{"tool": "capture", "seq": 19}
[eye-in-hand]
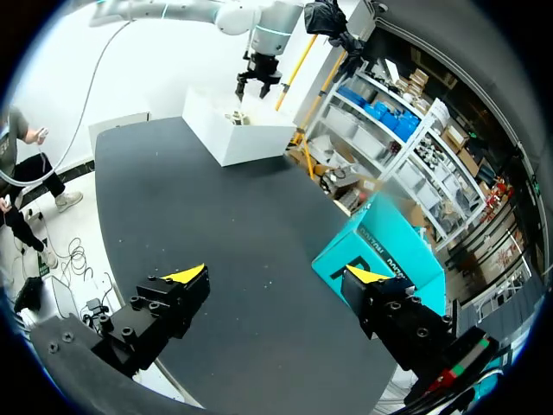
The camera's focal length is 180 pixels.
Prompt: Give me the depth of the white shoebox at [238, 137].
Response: 0.49 metres.

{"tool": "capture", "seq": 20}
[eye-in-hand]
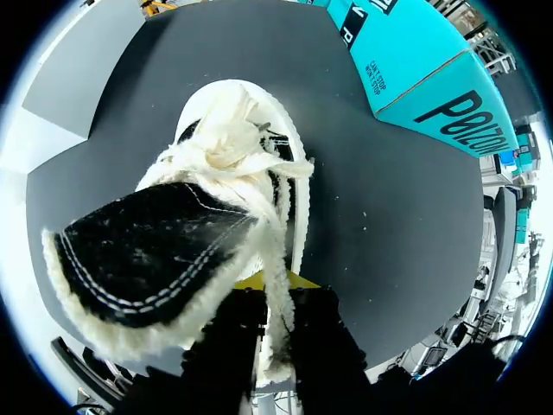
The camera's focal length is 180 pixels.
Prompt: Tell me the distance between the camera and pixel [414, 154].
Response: 0.19 metres.

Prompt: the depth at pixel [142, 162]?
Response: 0.15 metres.

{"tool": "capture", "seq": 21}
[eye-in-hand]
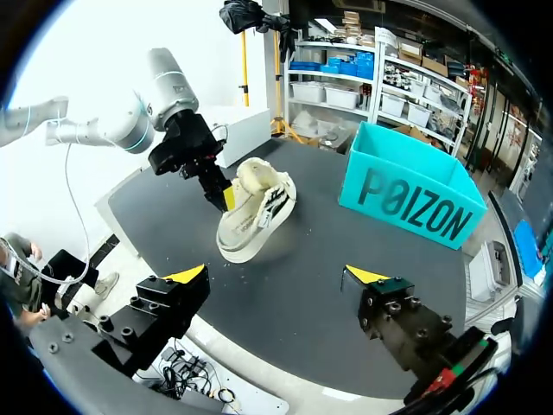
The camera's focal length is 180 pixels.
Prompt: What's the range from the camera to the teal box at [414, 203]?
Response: 0.33 metres.

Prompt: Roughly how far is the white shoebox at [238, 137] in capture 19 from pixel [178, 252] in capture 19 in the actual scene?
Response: 0.34 metres.

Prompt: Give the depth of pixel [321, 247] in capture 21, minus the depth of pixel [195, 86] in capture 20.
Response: 0.20 metres.

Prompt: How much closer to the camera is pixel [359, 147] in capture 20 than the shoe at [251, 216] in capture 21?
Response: 0.20 metres.

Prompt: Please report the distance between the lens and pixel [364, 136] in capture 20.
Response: 0.18 metres.

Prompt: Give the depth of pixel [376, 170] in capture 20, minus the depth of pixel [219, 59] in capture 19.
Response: -0.94 metres.

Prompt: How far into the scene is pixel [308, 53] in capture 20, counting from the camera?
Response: 0.17 metres.

